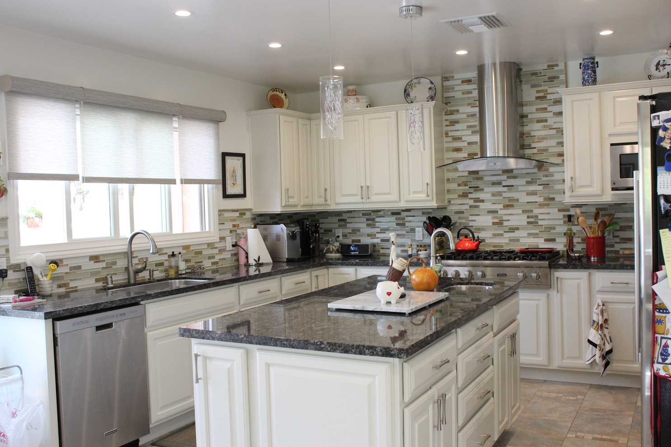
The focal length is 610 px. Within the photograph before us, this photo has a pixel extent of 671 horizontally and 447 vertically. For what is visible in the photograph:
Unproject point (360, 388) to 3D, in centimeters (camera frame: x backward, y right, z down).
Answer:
(-214, 9, 58)

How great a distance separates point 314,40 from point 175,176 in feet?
4.92

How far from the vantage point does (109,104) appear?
407 cm

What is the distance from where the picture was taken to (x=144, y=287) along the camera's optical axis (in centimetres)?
419

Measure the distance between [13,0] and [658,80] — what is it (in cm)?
427

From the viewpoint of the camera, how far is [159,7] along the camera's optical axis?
10.9 ft

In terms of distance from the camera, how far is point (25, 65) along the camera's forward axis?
3.62m

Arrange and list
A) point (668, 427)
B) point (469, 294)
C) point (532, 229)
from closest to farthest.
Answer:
point (668, 427)
point (469, 294)
point (532, 229)

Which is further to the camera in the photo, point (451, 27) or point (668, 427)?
point (451, 27)

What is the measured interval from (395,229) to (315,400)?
369 cm

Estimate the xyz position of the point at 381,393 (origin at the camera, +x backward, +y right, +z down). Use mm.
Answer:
(-2103, 161, 588)

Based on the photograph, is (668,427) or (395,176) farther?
(395,176)

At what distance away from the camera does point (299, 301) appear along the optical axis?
3066 mm

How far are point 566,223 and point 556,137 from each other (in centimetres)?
74

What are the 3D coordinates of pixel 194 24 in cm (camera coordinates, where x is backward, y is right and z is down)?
(-364, -85, -120)

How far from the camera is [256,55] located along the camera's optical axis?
4461 millimetres

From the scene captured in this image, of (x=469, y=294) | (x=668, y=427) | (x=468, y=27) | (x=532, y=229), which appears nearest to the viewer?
(x=668, y=427)

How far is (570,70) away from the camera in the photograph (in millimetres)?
5072

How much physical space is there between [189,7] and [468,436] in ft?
8.63

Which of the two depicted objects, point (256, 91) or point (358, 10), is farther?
point (256, 91)

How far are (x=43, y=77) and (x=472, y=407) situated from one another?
10.2ft

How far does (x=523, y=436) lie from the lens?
11.9ft

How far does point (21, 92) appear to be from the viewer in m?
3.53
